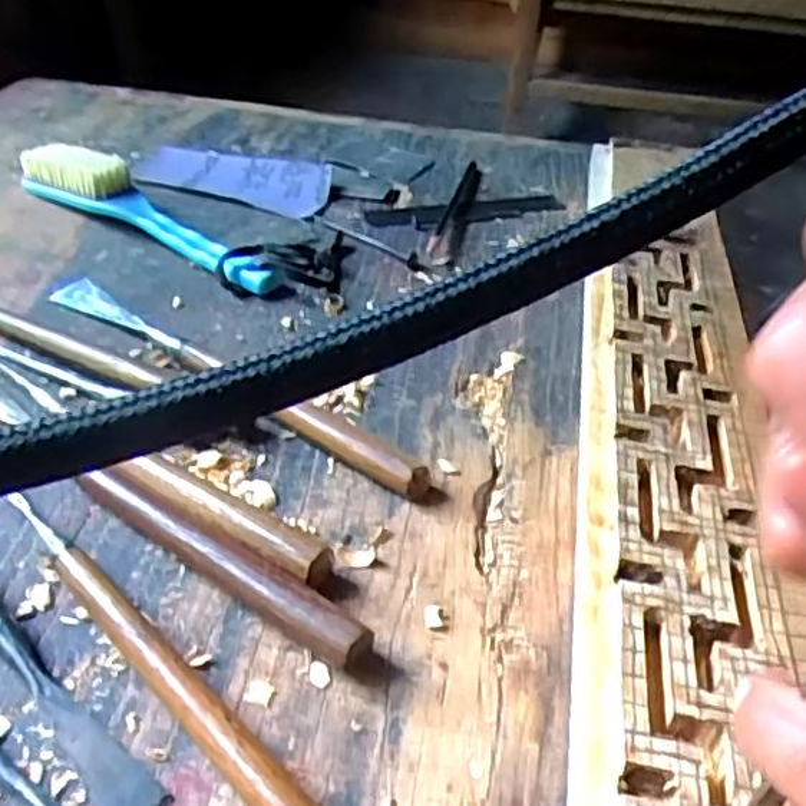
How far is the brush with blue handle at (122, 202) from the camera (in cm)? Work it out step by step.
Opposite edges: (19, 156), (281, 275)
Real span ≈ 18.6 cm
Apparent span = √((281 − 19)² + (275 − 156)²) = 288 px
Focal length ≈ 840 px
Distance from the camera = focal length × real span ÷ apparent span = 840 × 18.6 ÷ 288 = 54.3 cm
